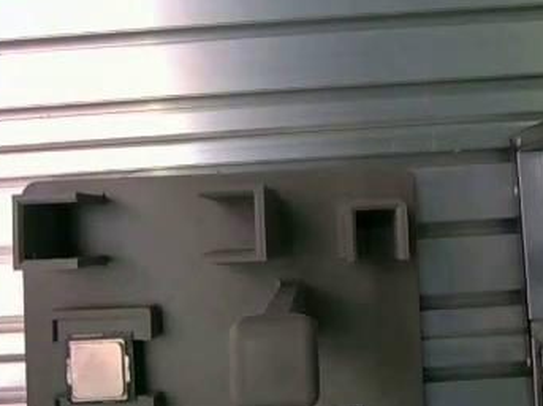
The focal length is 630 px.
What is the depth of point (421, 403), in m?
0.341
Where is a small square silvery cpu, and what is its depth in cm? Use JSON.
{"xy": [95, 359], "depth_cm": 33.2}
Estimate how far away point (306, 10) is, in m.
0.357
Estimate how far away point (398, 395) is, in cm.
34.1
